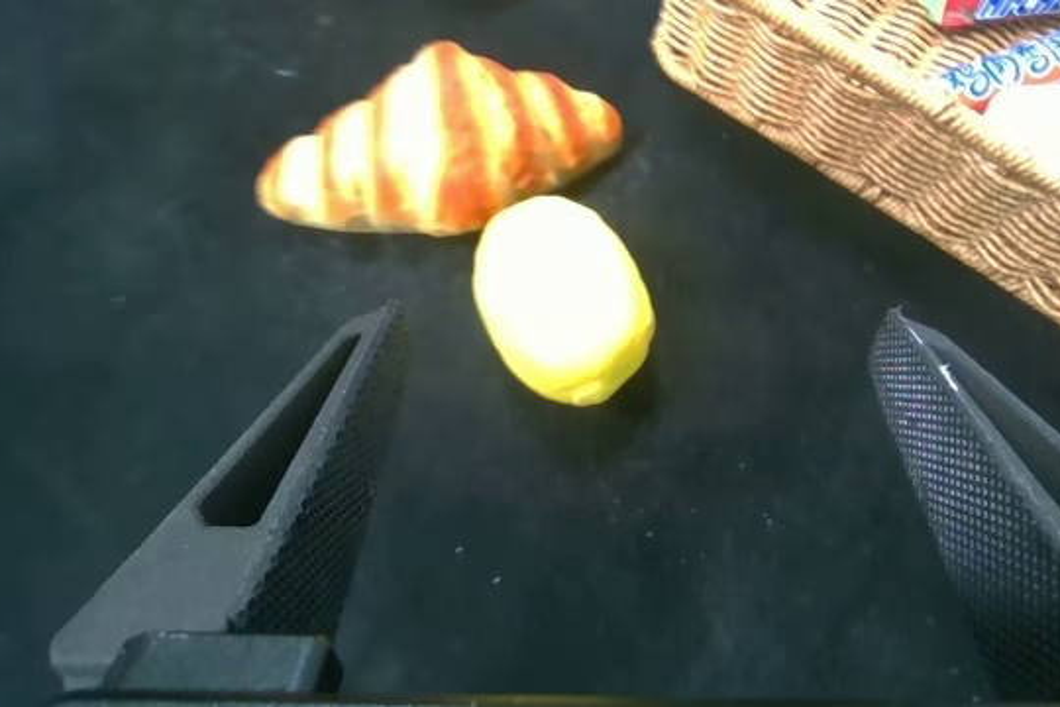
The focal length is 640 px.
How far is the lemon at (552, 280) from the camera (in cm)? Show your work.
Physical span ≈ 7.9 cm
Endpoints: (515, 205), (610, 394)
Apparent span = √((610 - 515)² + (394 - 205)²) = 212 px
Distance = focal length × physical span / apparent span = 640 × 7.9 / 212 = 23.8 cm
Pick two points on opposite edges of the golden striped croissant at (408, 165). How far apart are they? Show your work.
Physical span ≈ 12.4 cm
Endpoints: (310, 225), (555, 78)
Apparent span = √((555 - 310)² + (225 - 78)²) = 286 px
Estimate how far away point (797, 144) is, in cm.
28.3
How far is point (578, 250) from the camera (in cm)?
22.7
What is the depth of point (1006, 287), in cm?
26.9
